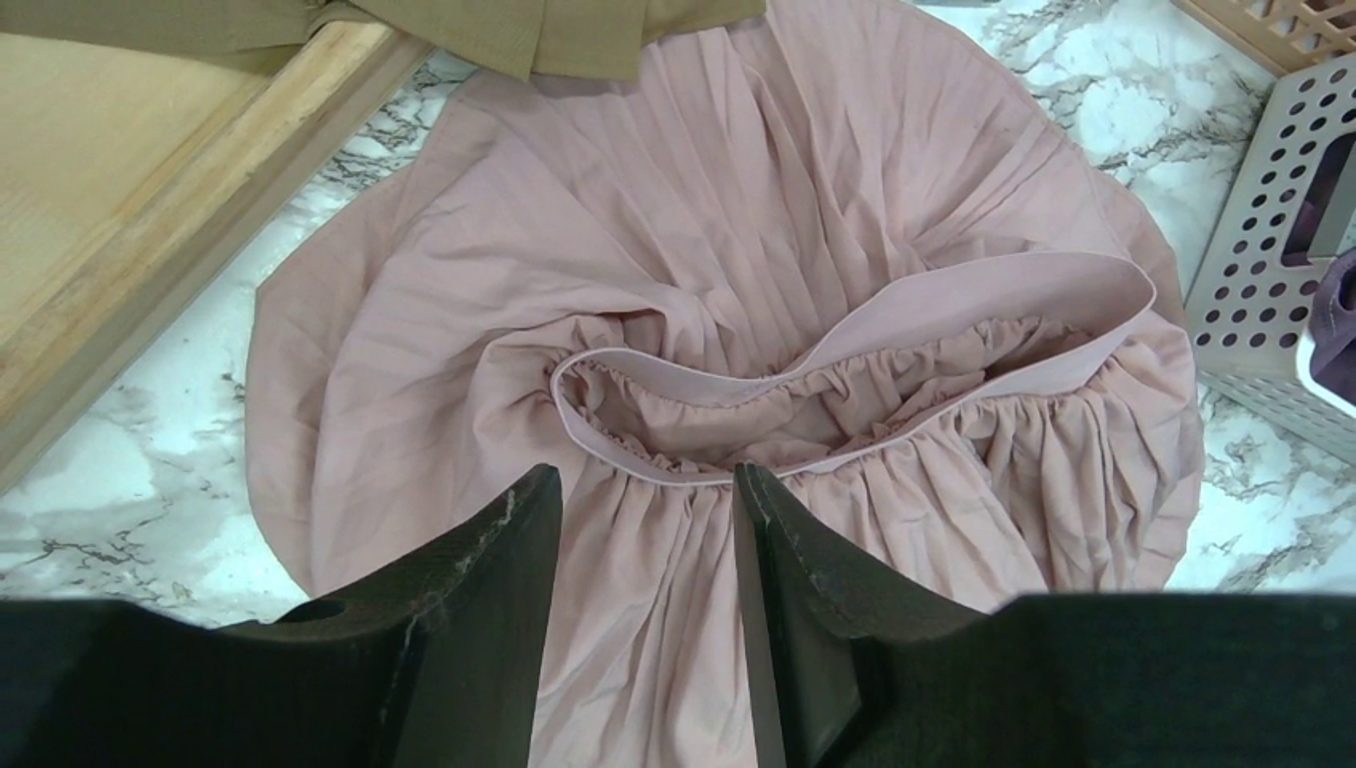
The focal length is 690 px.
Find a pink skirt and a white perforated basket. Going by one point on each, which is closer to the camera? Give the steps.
Pink skirt: pixel (784, 260), depth ~ 31.7 cm
White perforated basket: pixel (1249, 300), depth ~ 38.3 cm
Depths: 31.7 < 38.3
Closer to the camera: pink skirt
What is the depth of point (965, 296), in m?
0.296
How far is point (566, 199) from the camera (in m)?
0.294
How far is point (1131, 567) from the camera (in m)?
0.376
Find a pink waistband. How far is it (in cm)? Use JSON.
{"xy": [1075, 288], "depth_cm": 29.9}
